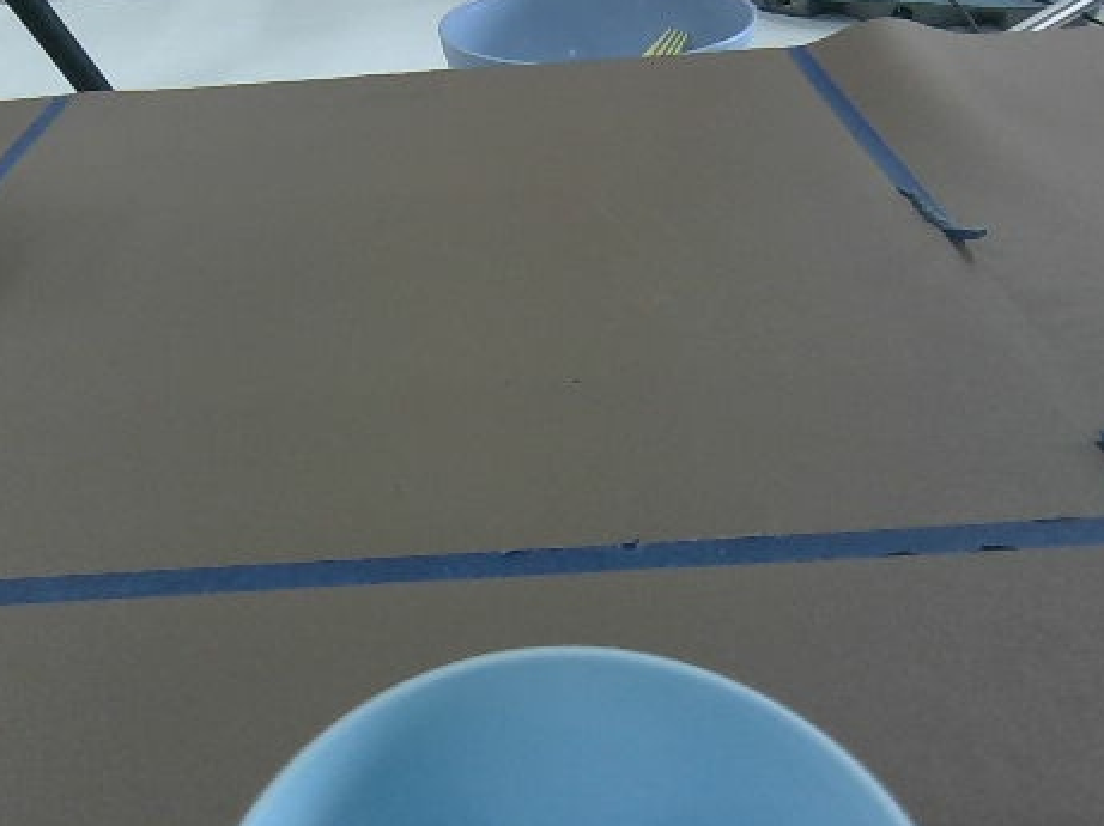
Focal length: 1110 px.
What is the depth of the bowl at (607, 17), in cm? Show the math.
Physical span: about 19.8 cm
Edges: (439, 30), (752, 7)
Span in pixels = sqrt((752 - 439)^2 + (30 - 7)^2) = 314 px
Depth = focal length * physical span / span in pixels = 1110 * 19.8 / 314 = 70.0 cm
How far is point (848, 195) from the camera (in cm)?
44.5
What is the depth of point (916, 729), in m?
0.231
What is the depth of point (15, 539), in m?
0.301
